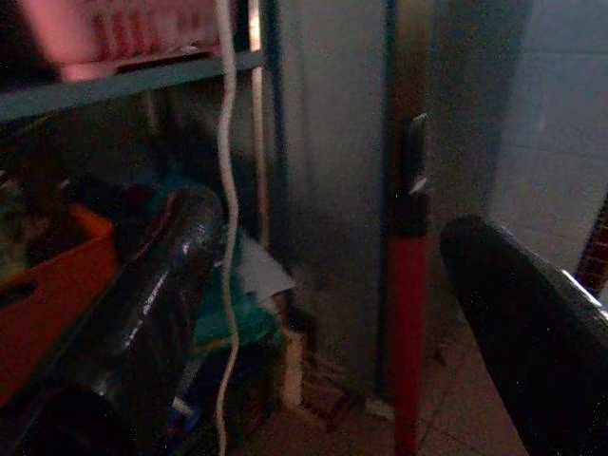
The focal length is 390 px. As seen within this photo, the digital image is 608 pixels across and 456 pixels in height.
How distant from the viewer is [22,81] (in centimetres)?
40.5

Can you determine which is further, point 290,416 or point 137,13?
point 290,416

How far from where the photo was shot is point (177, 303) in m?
0.07

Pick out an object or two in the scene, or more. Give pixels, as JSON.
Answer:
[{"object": "red handle", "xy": [410, 313]}]

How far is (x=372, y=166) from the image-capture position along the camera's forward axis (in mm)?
598

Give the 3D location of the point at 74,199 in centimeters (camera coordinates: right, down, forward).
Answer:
(-32.9, -3.9, 55.1)

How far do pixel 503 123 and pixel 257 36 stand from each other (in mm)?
736

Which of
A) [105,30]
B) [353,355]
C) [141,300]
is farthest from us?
[353,355]

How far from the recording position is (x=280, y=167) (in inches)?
28.34

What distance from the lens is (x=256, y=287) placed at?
2.089 ft

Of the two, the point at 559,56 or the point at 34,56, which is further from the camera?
the point at 559,56

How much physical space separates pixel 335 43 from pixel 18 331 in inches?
20.38

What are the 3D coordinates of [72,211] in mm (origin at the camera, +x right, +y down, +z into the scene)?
(-298, -21, 495)

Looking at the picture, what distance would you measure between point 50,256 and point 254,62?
0.39 meters

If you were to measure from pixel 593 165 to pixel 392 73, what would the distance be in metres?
0.74

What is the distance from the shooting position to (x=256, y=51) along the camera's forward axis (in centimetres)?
57.5

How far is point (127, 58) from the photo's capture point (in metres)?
0.44

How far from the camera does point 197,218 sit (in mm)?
84
